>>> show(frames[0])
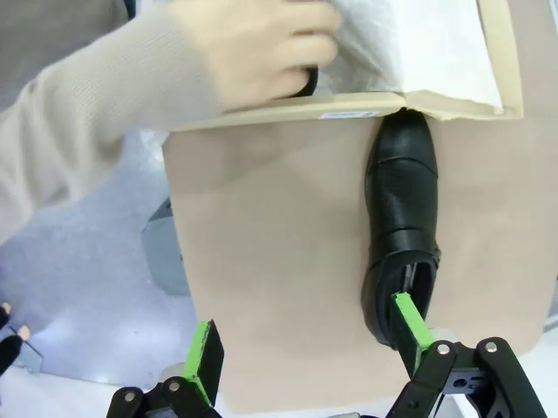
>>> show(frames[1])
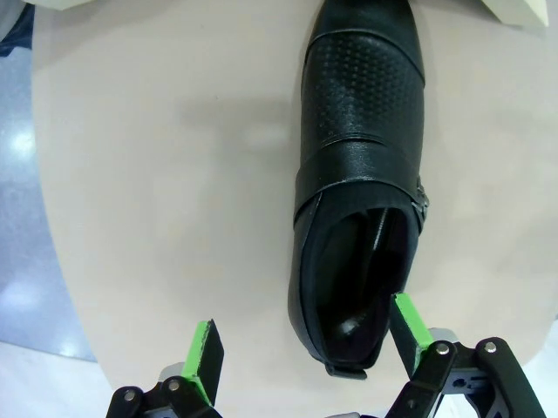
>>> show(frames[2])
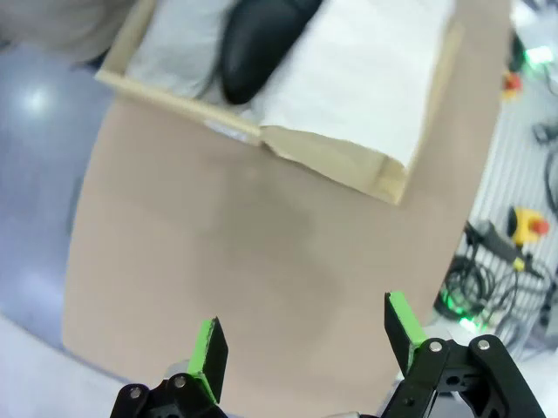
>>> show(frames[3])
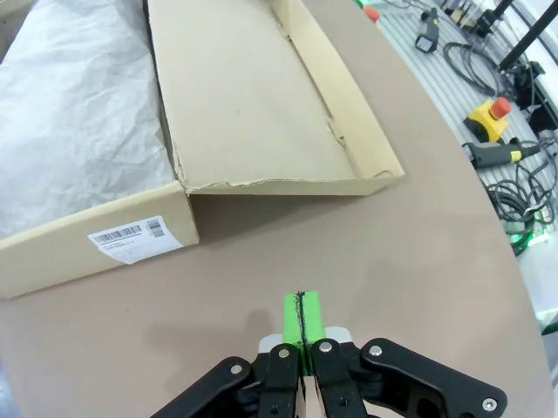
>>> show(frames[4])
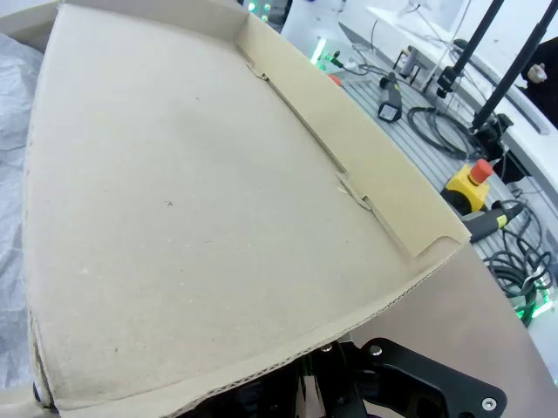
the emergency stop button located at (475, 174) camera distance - 0.506 m
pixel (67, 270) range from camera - 0.092 m
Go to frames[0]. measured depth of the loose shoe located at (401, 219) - 0.304 m
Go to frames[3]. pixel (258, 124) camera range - 0.237 m
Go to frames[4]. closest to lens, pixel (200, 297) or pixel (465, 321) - pixel (200, 297)
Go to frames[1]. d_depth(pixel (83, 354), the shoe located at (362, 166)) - 1.220 m
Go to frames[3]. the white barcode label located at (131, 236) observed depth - 0.190 m
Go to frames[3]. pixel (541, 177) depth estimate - 0.561 m
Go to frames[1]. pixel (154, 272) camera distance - 0.254 m
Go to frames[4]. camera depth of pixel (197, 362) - 0.102 m
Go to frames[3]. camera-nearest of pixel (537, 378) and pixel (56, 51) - pixel (56, 51)
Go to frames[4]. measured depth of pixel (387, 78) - 0.736 m
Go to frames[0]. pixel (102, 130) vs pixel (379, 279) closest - pixel (102, 130)
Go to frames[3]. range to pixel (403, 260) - 0.308 m
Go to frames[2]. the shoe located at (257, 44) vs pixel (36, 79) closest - the shoe located at (257, 44)
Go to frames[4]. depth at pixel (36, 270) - 0.083 m
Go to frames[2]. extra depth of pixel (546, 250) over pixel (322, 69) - 0.313 m
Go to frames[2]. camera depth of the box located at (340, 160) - 0.425 m
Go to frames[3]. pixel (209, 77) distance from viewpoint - 0.218 m
